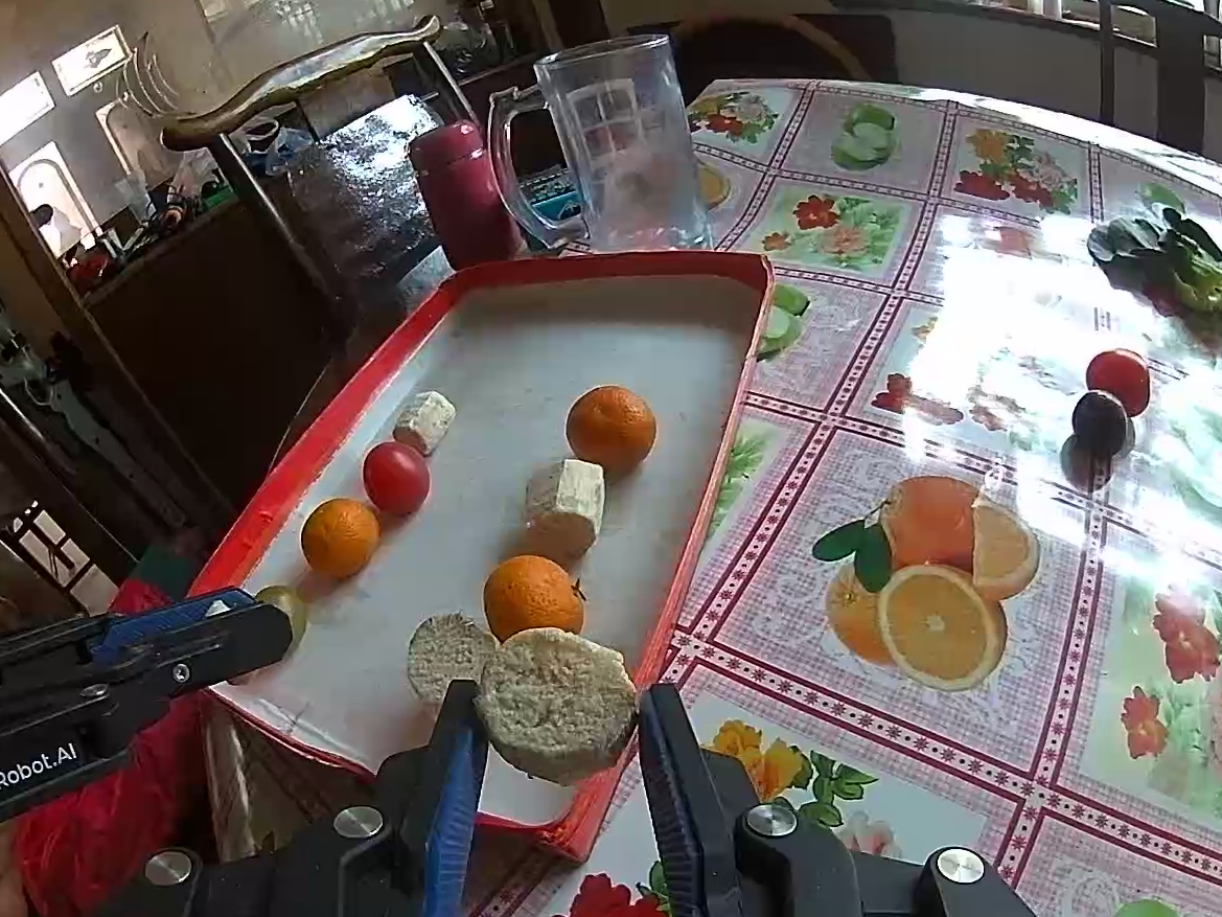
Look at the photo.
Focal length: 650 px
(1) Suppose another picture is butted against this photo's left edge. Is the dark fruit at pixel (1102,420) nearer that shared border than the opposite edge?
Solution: no
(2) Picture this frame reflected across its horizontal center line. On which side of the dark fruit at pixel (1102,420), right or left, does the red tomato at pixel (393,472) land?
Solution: left
